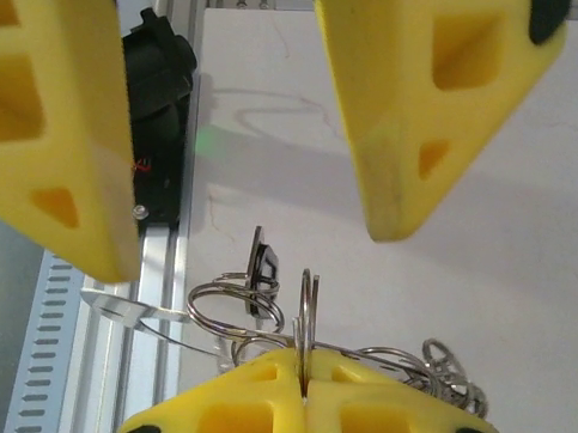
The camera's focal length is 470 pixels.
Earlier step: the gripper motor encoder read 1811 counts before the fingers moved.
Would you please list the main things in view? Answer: Yellow gripper fingers, metal rings and chain, a white surface, metal rails, a black device
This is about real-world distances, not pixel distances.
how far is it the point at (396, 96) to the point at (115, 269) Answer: ~4.7 centimeters
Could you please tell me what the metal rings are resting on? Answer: The metal rings are on a white surface.
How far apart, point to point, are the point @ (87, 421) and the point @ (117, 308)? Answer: Estimated: 9.0 centimeters.
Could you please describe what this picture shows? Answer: Three yellow gripper fingers are positioned over a white surface with linked metal rings and a chain on it, beside metal rails and a black device.
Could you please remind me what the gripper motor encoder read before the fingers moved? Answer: 1811 counts
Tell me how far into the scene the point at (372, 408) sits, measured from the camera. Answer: 7.1 centimeters.
